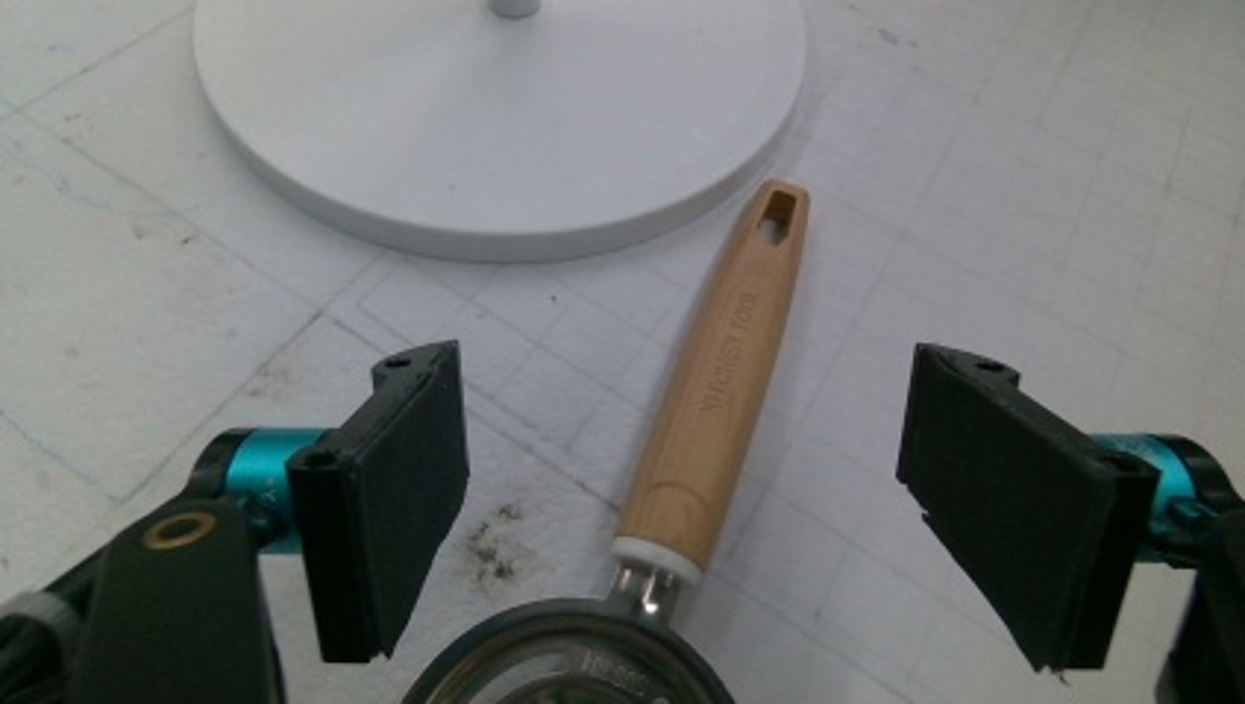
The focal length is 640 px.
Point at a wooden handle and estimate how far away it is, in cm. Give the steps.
Location: (717, 385)
Opposite edges: (680, 359), (766, 389)
Apparent size = √((766 − 680)² + (389 − 359)²) = 91 px
True size ≈ 2.2 cm
Depth = focal length × true size / apparent size = 640 × 2.2 / 91 = 15.5 cm
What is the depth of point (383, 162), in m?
0.182
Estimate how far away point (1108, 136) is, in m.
0.231
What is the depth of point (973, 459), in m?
0.085
